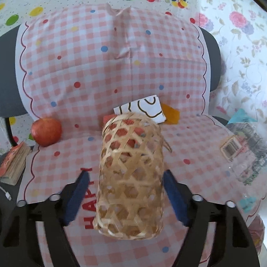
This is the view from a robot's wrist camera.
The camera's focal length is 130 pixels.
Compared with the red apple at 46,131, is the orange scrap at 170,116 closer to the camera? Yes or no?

No.

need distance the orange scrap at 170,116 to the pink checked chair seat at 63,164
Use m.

Looks like 0.310 m.

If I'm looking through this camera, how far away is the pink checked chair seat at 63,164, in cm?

Roughly 21.3 cm.

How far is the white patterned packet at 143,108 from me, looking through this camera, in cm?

It's 32.3 cm away.

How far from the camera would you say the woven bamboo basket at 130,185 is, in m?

Approximately 0.097 m.

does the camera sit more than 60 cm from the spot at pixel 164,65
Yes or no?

No.

